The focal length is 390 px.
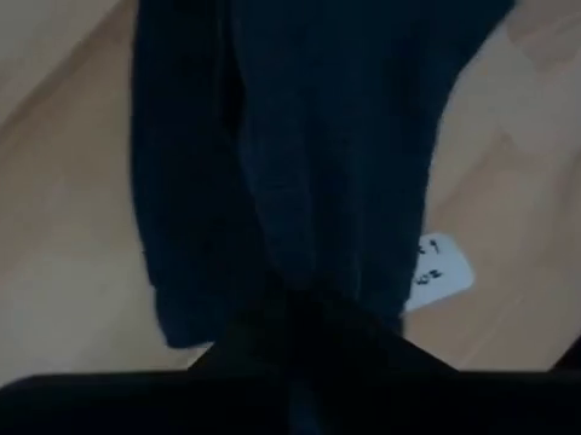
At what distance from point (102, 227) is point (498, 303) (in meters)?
0.244

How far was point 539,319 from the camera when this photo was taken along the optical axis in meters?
0.273

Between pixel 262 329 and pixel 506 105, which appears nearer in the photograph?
pixel 262 329

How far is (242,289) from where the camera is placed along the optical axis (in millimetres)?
200

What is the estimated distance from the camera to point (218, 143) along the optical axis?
18.7 cm

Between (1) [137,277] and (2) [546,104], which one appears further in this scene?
(2) [546,104]

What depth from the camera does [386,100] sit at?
0.211 m

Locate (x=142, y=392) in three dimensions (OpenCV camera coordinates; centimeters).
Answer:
(-1.3, 1.6, 3.4)

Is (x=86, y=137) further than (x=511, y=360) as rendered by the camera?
No

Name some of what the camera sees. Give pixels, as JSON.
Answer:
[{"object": "navy garment", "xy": [289, 145]}]

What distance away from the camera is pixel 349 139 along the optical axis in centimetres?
19.5

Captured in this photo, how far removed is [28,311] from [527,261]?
29.2 centimetres

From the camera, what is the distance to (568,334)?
0.283 meters

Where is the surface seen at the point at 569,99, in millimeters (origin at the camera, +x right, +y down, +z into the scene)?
(170, -72, 248)

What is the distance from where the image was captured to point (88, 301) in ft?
0.623

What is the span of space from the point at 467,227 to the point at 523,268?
0.054 meters

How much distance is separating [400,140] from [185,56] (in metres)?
0.118

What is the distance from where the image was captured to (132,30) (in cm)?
17.4
